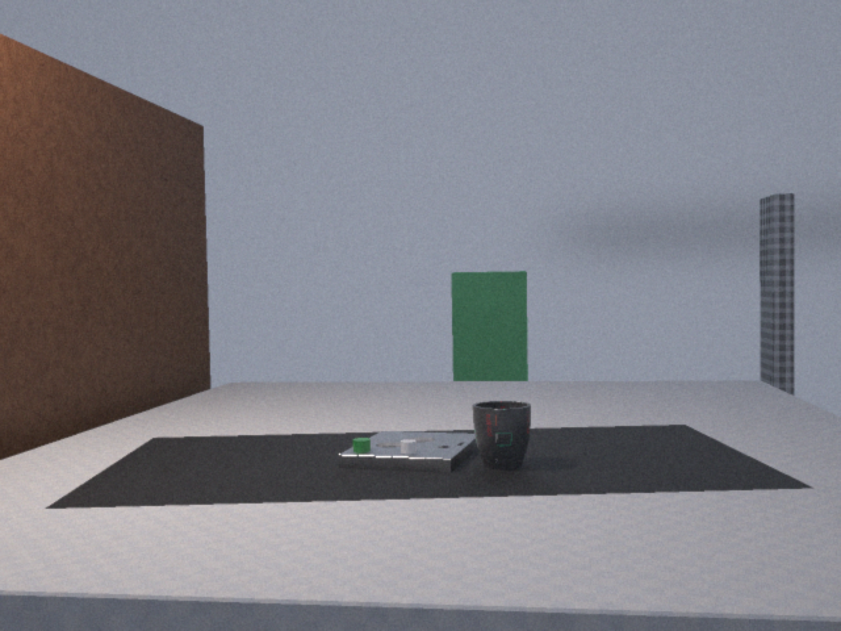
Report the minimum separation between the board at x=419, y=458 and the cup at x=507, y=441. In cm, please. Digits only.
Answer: 2.0
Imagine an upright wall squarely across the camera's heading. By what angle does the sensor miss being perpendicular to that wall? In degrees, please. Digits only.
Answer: 88
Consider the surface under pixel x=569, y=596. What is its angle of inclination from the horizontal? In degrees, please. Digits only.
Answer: 0
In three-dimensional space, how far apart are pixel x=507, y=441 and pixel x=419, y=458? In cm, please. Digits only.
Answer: 9.0
